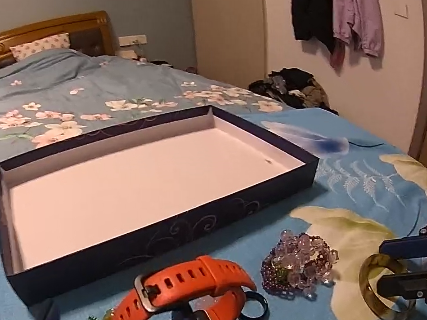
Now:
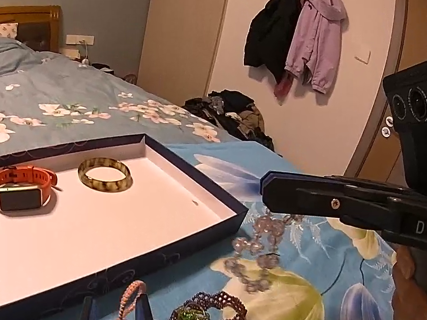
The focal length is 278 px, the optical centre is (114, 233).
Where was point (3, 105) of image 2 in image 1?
[70, 107]
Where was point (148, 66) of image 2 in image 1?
[205, 56]
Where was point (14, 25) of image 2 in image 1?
[65, 36]
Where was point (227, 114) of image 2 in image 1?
[291, 93]
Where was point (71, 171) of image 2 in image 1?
[145, 145]
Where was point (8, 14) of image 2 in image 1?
[56, 26]
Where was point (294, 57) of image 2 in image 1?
[339, 23]
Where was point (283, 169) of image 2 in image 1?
[349, 129]
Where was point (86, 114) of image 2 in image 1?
[153, 105]
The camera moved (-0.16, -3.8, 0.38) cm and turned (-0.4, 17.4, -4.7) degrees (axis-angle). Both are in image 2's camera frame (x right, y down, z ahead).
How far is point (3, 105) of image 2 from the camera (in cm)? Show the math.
In image 1: (70, 107)
Lens distortion: too large to triangulate
Depth ≈ 75.5 cm
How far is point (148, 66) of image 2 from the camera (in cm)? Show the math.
In image 1: (205, 56)
Lens distortion: too large to triangulate
Depth ≈ 227.9 cm
